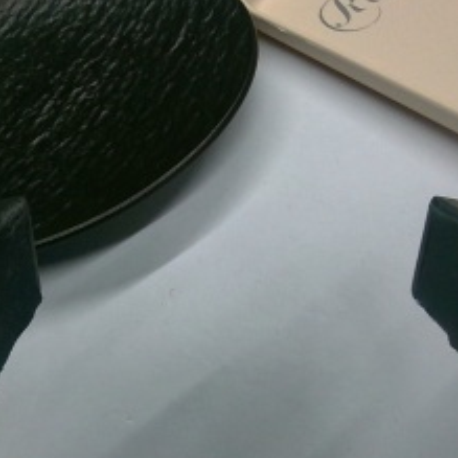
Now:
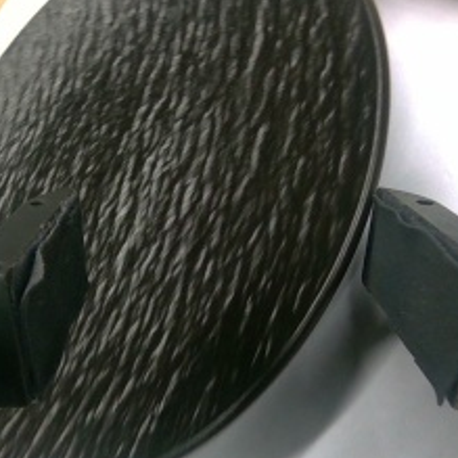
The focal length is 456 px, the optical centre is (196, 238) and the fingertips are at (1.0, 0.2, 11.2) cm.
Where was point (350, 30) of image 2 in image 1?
[240, 40]
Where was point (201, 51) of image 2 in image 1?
[136, 37]
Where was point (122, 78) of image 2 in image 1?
[66, 39]
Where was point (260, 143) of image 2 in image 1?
[167, 91]
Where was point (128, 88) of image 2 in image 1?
[70, 46]
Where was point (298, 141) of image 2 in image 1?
[193, 91]
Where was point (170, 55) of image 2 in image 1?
[111, 35]
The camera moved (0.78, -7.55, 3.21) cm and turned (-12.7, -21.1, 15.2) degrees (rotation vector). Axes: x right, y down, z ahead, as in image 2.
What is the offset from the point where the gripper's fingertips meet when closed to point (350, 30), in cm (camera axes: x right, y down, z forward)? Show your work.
Match in image 1: (240, 40)
Lens distortion: small
With the camera's turn undone = (240, 40) rotated by (12.7, 21.1, -15.2) degrees = (357, -154)
Disparity in y = -154 − 30 = -184 px
Pixels from centre = -154 − 238 = -392 px
Depth = (focal length × move down − pixels from centre × move ahead) / disparity = (456 × (-7.55) − (-392) × 3.21) / (-184) = (-3442.8 − (-1258.32)) / (-184) = -2184.48 / (-184) = 11.9 cm
Right of the camera = (x − centre x) × depth / focal length = (350 − 196) × 11.9 / 456 = 4.0 cm
Down from the camera = (y − centre y) × depth / focal length = (30 − 238) × 11.9 / 456 = -5.4 cm
Offset = (right, down, depth) − fingertips = (4.0, -5.4, 11.9) − (1.0, 0.2, 11.2) = (3.0, -5.6, 0.7) cm
Would closing now pinch that exact spot? no
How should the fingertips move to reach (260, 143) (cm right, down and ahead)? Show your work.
Match in image 1: (167, 91)
Lens distortion: small
With the camera's turn undone = (167, 91) rotated by (12.7, 21.1, -15.2) degrees = (285, -47)
Disparity in y = -47 − 143 = -190 px
Pixels from centre = -47 − 238 = -285 px
Depth = (focal length × move down − pixels from centre × move ahead) / disparity = (456 × (-7.55) − (-285) × 3.21) / (-190) = (-3442.8 − (-914.85)) / (-190) = -2527.95 / (-190) = 13.3 cm
Right of the camera = (x − centre x) × depth / focal length = (260 − 196) × 13.3 / 456 = 1.9 cm
Down from the camera = (y − centre y) × depth / focal length = (143 − 238) × 13.3 / 456 = -2.8 cm
Offset = (right, down, depth) − fingertips = (1.9, -2.8, 13.3) − (1.0, 0.2, 11.2) = (0.9, -3.0, 2.1) cm
Would closing now pinch that exact spot? no
